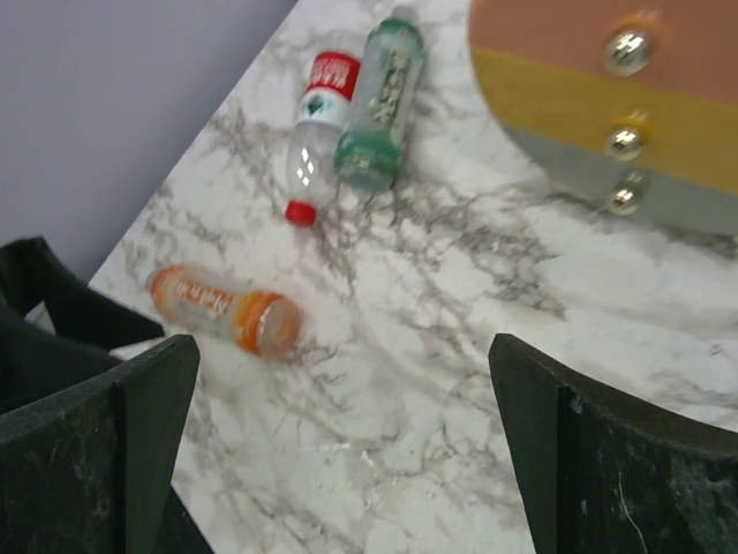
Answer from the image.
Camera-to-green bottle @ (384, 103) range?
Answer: 498 millimeters
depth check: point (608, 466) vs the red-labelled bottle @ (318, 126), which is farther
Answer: the red-labelled bottle @ (318, 126)
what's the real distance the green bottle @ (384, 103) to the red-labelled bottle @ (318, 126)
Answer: 74 millimeters
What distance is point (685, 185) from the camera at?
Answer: 318 millimeters
